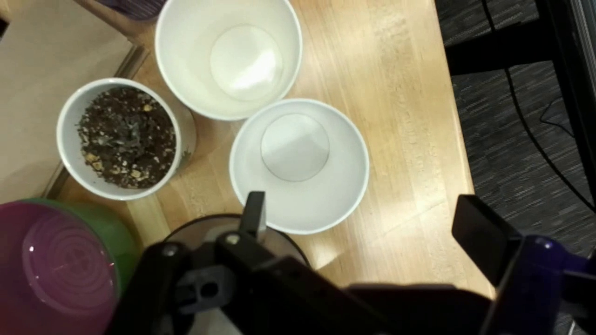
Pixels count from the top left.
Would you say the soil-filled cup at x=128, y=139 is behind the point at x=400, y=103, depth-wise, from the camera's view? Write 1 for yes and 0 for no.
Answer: 0
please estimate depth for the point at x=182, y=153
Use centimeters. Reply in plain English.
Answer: The estimated depth of the point at x=182, y=153 from the camera is 22.7 cm.
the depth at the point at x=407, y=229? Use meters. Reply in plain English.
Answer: Seen from the camera, the point at x=407, y=229 lies at a depth of 0.295 m.
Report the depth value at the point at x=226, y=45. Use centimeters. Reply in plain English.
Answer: The depth of the point at x=226, y=45 is 25.9 cm.
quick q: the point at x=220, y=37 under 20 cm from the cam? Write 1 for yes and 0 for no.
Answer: 0
